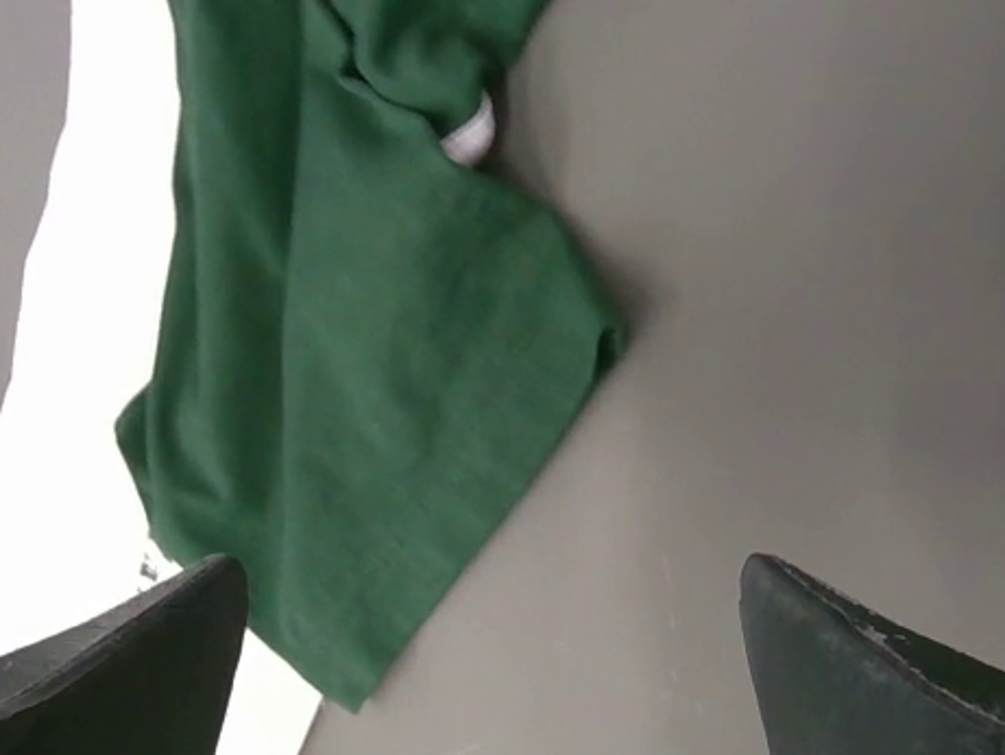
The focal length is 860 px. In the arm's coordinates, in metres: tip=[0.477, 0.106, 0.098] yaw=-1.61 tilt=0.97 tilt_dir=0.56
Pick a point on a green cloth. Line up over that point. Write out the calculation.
Green cloth: at (389, 332)
Going straight down, the gripper lands at: (696, 512)
Gap right in the picture ≈ -0.095 m
Gap up in the picture ≈ 0.043 m
Picture right, in the arm's axes = (cos(yaw), sin(yaw)) = (cos(-1.61), sin(-1.61)) = (-0.039, -0.999)
Picture up, in the arm's axes = (-sin(yaw), cos(yaw)) = (0.999, -0.039)
Move = gap right × picture right + gap up × picture up = -0.095 × (-0.039, -0.999) + 0.043 × (0.999, -0.039) = (0.047, 0.093) m
Goal = tip + move = (0.477, 0.106) + (0.047, 0.093) = (0.524, 0.199) m
Distance to move = √(0.047² + 0.093²) = 0.104 m
Already lined up (within 0.02 m)? 0.104 ≥ 0.02, so no
